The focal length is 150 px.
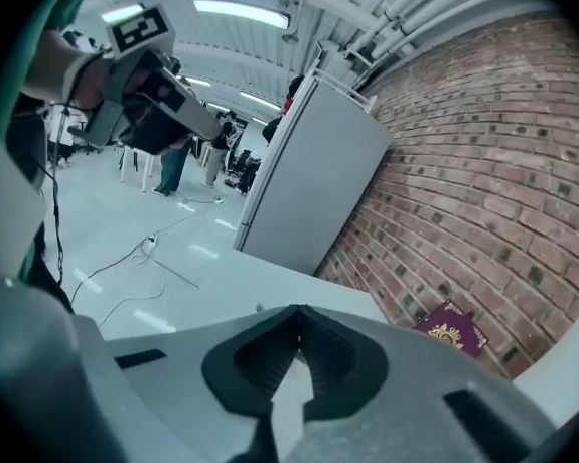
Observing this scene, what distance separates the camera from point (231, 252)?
458mm

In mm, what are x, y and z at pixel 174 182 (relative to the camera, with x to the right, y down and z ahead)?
(-1805, -758, 2023)

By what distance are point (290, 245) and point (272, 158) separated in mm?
473

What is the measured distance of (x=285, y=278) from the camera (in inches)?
18.24

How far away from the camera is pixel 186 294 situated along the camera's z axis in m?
0.997

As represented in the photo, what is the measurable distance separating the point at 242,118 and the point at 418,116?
18.052 ft

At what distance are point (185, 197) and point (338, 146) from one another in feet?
8.133

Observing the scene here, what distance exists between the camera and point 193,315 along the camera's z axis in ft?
0.800

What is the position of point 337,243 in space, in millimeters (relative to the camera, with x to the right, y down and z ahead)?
(317, 76, 963)

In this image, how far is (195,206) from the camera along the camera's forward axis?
213.5 centimetres

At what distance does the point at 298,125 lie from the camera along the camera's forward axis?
615mm

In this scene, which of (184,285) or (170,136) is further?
(184,285)

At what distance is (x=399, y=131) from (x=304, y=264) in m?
1.026

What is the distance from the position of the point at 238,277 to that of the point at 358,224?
71.2 centimetres

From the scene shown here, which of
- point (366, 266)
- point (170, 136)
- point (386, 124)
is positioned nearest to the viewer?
point (170, 136)

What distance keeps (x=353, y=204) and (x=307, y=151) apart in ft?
1.256

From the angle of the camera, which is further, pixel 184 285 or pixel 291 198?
pixel 184 285

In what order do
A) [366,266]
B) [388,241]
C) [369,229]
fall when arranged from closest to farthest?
[388,241] → [366,266] → [369,229]

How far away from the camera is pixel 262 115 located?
4135 millimetres

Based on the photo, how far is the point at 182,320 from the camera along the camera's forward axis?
226 millimetres

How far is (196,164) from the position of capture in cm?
372.4

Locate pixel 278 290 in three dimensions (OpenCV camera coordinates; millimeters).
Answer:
(-32, 164, 406)
